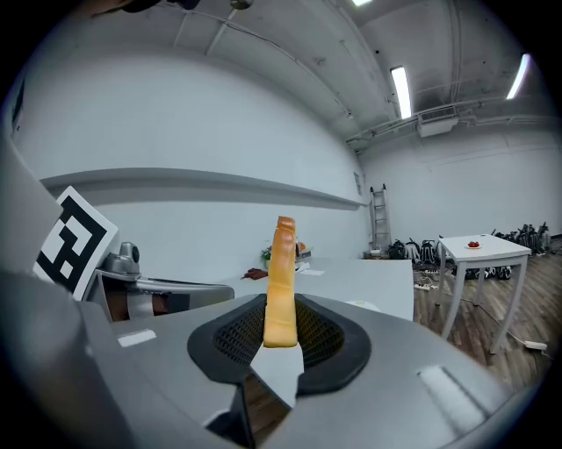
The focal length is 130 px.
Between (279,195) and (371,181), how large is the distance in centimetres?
293.7

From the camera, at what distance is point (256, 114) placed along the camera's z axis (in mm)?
1016

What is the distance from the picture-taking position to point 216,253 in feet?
2.76

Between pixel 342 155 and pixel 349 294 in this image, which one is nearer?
pixel 349 294

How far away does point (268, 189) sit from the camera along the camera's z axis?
118.6cm

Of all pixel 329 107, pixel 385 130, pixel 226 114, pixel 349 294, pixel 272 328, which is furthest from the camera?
pixel 385 130

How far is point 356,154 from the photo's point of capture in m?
3.04

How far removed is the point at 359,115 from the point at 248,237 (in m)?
3.04

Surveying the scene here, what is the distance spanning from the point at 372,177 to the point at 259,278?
11.671ft

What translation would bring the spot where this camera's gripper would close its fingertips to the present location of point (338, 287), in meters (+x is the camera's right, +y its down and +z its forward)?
(0.268, 0.228, 0.444)

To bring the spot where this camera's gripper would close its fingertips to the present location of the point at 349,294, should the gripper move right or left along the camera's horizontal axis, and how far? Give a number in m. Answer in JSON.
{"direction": "right", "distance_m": 0.281}

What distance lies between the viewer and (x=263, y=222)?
3.680ft

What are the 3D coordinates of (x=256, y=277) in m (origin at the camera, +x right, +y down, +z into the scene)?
(-0.161, 0.336, 0.823)

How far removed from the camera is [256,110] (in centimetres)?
102.0

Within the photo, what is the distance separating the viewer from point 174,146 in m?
0.59

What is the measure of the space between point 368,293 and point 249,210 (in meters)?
0.94

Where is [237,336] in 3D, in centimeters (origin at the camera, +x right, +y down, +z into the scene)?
(-2.6, 6.6, 6.3)

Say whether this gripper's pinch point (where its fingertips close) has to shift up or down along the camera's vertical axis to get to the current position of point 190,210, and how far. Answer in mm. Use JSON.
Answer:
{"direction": "up", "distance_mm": 151}

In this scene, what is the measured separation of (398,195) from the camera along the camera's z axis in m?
2.43

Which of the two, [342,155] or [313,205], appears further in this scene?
[342,155]

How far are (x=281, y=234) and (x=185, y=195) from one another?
893 millimetres

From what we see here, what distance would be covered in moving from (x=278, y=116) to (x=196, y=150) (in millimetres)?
1035

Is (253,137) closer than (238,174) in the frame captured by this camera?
No

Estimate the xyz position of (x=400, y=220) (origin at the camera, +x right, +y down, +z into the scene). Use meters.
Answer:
(2.677, -0.123, 2.391)

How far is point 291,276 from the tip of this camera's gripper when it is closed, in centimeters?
1.8

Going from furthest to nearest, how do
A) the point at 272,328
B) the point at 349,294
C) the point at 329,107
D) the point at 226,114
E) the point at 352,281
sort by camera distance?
the point at 329,107
the point at 226,114
the point at 352,281
the point at 349,294
the point at 272,328

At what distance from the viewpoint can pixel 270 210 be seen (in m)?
1.18
